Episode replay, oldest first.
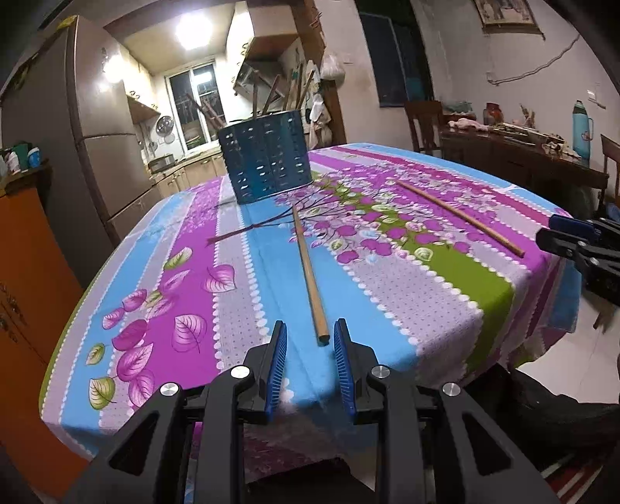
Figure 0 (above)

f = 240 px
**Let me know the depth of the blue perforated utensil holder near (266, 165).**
37.5 cm

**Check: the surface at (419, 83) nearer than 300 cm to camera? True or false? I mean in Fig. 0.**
True

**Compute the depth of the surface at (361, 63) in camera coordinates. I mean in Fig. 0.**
126.3 cm

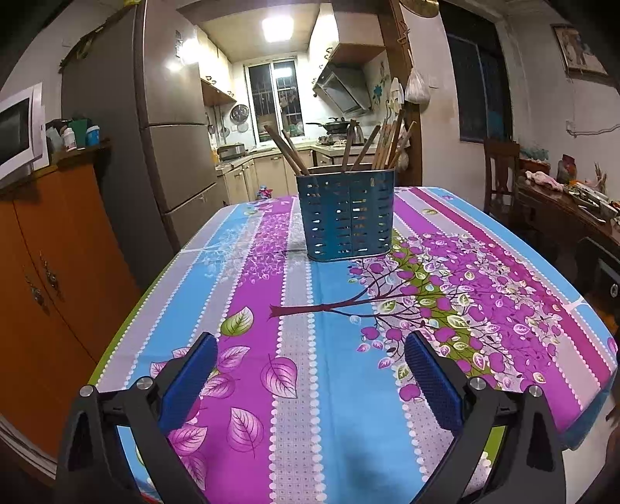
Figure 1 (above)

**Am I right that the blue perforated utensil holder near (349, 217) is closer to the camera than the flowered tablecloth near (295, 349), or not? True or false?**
False

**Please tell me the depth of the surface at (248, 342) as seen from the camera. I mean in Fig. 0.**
15.2 cm

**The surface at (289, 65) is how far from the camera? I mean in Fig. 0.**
167.6 cm

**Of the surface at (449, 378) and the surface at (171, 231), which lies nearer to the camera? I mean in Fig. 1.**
The surface at (449, 378)

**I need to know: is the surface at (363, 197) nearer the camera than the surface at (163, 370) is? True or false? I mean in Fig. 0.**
False

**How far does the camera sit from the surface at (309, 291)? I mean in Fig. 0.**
17.7 cm

